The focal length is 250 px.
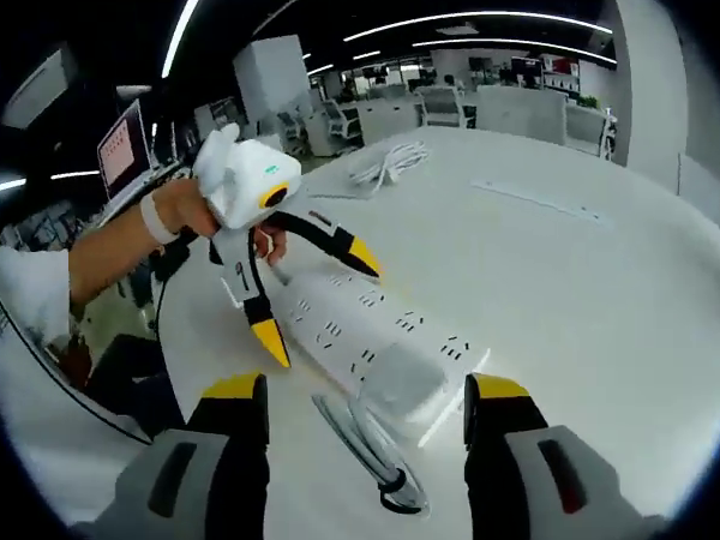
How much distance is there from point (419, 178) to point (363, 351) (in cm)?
41.8

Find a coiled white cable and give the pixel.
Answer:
(391, 162)

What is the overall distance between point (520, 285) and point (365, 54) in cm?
599.0

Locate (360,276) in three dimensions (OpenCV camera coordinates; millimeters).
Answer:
(1, 7, 271)

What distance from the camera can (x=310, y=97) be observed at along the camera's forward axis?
322.6 centimetres

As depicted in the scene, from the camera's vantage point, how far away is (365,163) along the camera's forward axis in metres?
0.629

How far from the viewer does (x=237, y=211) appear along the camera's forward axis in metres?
0.168

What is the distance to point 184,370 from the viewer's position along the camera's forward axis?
235 mm

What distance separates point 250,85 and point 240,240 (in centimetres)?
529.5

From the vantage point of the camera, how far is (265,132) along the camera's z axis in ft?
13.306

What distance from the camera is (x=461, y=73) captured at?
3668 mm

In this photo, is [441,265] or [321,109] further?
[321,109]

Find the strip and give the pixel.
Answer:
[336, 319]

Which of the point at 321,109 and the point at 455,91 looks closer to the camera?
the point at 455,91

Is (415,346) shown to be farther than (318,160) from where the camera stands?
No

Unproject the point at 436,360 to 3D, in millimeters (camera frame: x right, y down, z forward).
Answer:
(59, 70, 181)

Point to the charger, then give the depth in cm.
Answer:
(403, 373), 17.5 cm

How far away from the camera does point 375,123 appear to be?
8.638 feet

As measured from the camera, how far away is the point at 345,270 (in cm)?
28.4

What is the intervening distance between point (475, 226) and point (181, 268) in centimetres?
54.6
